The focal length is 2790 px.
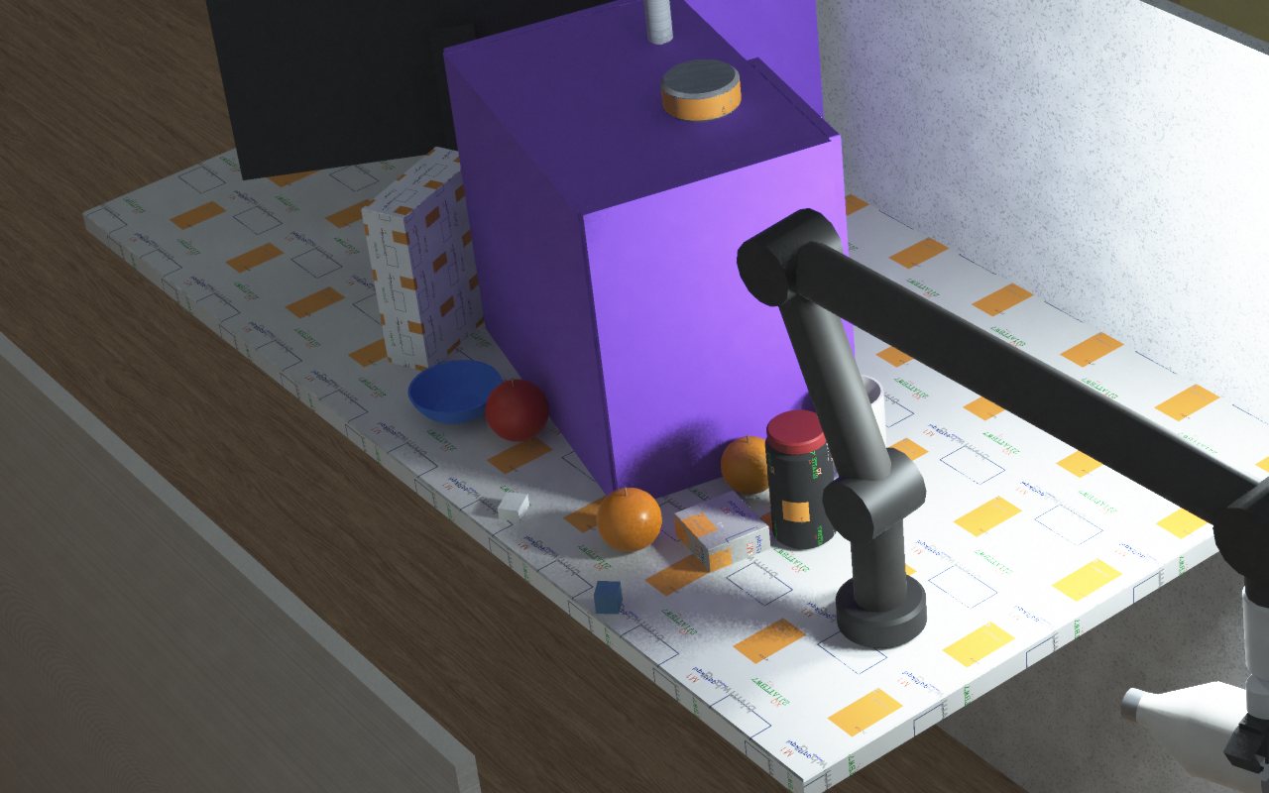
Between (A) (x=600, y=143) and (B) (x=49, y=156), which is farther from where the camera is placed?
(B) (x=49, y=156)

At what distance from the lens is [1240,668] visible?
3298mm

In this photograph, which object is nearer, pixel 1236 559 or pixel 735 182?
pixel 1236 559

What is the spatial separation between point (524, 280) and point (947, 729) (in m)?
1.141

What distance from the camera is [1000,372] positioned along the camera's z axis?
8.188 feet

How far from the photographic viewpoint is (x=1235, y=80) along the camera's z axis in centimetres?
288.3

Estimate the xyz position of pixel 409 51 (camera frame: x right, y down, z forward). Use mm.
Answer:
(-278, -427, 3452)

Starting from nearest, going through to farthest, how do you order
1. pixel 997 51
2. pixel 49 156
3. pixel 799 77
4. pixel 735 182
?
pixel 735 182
pixel 997 51
pixel 799 77
pixel 49 156

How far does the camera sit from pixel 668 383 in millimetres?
2992

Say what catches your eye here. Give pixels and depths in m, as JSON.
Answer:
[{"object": "block", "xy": [608, 597], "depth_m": 2.895}, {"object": "box", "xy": [722, 531], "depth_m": 2.954}]

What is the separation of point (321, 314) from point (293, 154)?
0.719 ft

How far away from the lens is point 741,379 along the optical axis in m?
3.028

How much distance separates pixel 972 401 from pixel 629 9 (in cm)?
59.9

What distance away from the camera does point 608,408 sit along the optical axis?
297.8 cm

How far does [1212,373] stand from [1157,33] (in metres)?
0.403

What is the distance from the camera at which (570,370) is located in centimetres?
306.2

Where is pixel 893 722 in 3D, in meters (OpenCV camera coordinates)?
(0.253, 0.318, 2.727)

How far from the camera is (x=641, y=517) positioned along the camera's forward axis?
295.3 cm
